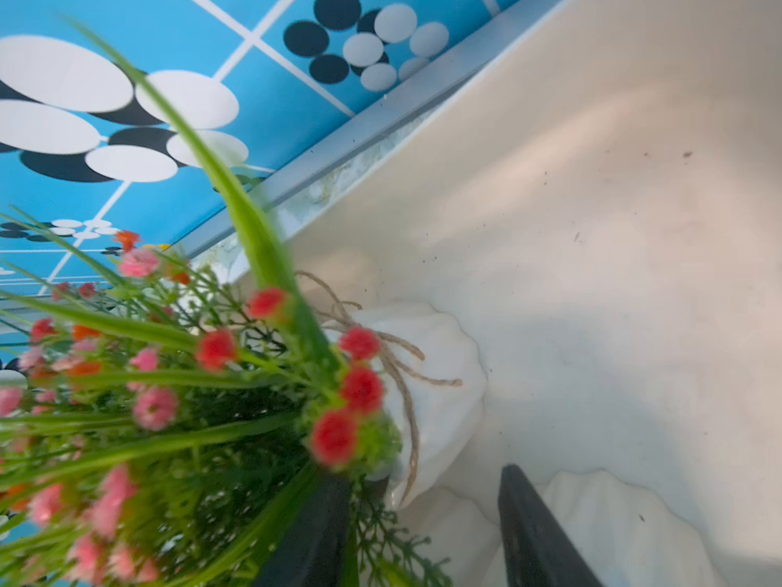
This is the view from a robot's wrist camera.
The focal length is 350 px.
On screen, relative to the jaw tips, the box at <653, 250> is higher.
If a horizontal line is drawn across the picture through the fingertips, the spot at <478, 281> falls above it.
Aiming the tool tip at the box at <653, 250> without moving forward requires 10.2 cm to the right and 3.2 cm up.
